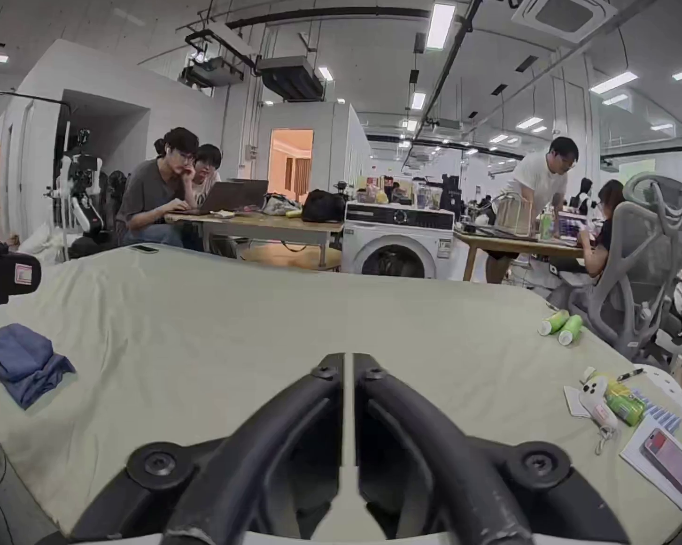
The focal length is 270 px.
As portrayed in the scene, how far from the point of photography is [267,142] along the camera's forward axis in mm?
5836

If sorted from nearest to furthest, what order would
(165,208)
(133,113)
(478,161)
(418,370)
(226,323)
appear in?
(418,370) < (226,323) < (165,208) < (133,113) < (478,161)

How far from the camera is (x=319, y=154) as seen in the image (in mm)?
5872

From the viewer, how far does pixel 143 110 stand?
3.395 m

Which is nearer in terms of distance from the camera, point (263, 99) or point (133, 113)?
point (133, 113)

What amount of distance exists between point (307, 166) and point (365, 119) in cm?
300.1

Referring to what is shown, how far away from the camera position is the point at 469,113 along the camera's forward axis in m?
6.920

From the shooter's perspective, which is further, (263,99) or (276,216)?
(263,99)

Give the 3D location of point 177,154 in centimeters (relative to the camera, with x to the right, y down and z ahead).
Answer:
(-96.5, -65.8, 126.8)

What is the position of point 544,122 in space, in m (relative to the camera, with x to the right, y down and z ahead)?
(5.451, -3.808, 4.917)

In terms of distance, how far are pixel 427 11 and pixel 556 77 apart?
4.321 meters

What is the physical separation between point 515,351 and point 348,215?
1040 millimetres

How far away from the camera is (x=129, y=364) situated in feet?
1.266

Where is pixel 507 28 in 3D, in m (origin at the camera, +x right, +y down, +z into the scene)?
(3.727, -5.272, 3.373)

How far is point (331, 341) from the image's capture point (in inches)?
23.30

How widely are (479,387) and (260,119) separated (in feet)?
22.678

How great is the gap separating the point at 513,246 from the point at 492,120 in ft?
26.483

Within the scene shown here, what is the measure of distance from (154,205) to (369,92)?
782.8 centimetres

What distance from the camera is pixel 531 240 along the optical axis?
1.242 metres

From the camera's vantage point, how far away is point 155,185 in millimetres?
1284

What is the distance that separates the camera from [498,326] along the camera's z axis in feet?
2.206

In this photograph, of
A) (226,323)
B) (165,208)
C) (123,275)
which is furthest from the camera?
(165,208)

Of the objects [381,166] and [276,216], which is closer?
[276,216]
